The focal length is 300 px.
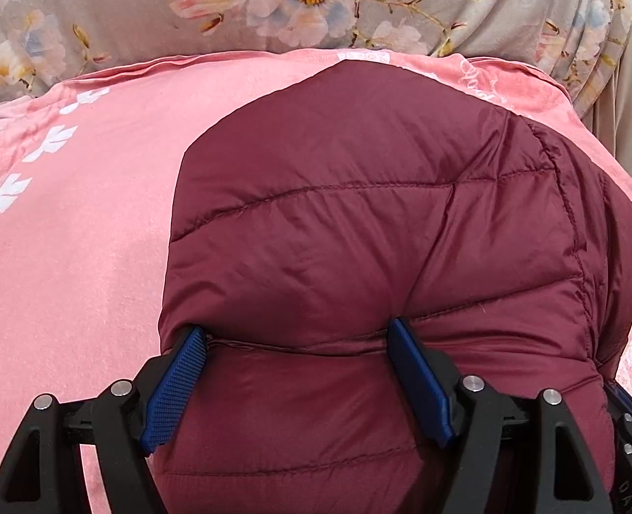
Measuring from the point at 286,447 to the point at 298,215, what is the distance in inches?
3.31

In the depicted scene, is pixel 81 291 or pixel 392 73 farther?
pixel 81 291

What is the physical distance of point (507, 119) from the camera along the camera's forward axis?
129mm

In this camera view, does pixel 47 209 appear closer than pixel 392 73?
No

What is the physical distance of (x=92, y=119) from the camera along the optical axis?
14.79 inches

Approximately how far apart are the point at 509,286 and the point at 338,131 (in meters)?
0.10

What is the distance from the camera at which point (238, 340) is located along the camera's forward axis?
115 millimetres

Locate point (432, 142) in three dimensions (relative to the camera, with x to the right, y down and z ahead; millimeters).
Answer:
(51, -48, 117)

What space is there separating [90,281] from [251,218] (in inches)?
6.94

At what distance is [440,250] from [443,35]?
2.132 feet

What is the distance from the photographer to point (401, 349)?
0.340 feet

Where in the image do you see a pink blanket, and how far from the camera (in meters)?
[50, 245], 0.210 meters

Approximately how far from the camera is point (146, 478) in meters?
0.04

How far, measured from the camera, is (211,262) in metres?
0.11

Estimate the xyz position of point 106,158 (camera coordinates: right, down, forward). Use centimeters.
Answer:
(-26.7, -12.5, 30.3)

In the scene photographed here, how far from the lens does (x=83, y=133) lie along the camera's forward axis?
35.2 cm

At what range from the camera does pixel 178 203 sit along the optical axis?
0.12 m

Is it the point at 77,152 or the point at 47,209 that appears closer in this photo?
the point at 47,209
